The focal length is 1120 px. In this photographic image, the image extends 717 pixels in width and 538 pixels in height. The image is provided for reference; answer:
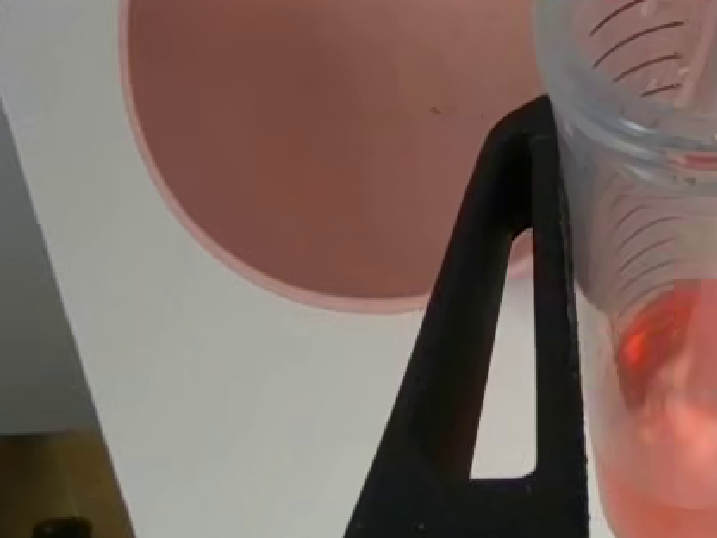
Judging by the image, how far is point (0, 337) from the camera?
74.7 centimetres

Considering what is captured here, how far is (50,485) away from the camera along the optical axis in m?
1.459

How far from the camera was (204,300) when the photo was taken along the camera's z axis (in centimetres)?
35.7

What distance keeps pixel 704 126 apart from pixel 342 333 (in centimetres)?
24.5

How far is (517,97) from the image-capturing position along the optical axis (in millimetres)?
296

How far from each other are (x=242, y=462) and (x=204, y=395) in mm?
24

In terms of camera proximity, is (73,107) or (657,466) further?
(73,107)

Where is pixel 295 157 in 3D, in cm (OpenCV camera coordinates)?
(-1.5, -2.9, 29.6)

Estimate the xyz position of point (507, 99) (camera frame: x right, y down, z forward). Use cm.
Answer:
(4.0, -4.6, 29.7)

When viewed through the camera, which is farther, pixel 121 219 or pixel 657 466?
pixel 121 219

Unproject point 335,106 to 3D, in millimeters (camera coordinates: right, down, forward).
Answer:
(-5, -45, 309)

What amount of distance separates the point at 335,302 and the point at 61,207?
17.8 centimetres

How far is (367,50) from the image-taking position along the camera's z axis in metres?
0.312

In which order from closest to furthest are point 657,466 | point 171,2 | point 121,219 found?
point 657,466
point 171,2
point 121,219

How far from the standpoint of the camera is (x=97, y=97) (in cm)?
38.8

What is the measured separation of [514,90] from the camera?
29.7 cm

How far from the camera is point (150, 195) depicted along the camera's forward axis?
0.372 m

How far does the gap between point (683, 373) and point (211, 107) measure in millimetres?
189

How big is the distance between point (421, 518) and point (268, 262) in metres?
0.178

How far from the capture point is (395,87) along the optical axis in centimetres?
31.2

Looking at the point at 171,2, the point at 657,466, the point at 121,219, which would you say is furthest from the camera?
the point at 121,219

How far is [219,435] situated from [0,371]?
0.499m
